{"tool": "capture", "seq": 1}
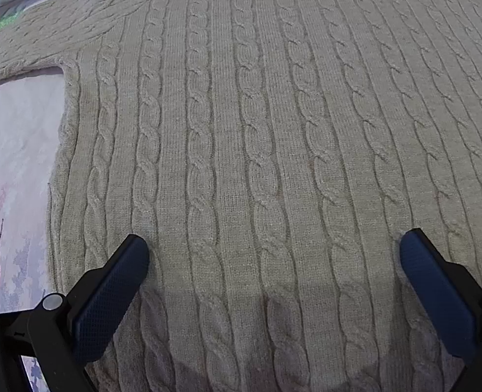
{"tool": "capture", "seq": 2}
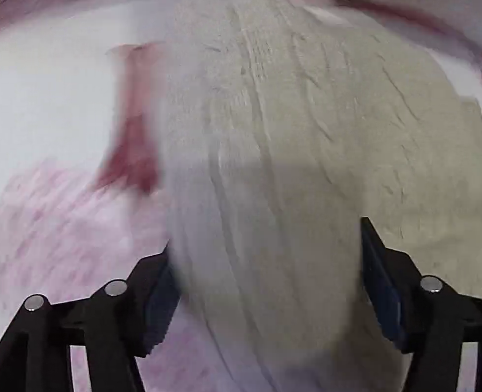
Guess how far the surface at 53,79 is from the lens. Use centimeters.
Roughly 14.7 centimetres
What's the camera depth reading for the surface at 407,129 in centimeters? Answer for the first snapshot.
Roughly 12.7 centimetres
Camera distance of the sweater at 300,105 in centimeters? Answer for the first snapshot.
Roughly 13.8 centimetres
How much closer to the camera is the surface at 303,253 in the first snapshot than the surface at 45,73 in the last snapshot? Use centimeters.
3.2 centimetres
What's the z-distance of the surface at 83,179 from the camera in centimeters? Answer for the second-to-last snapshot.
Roughly 13.5 centimetres
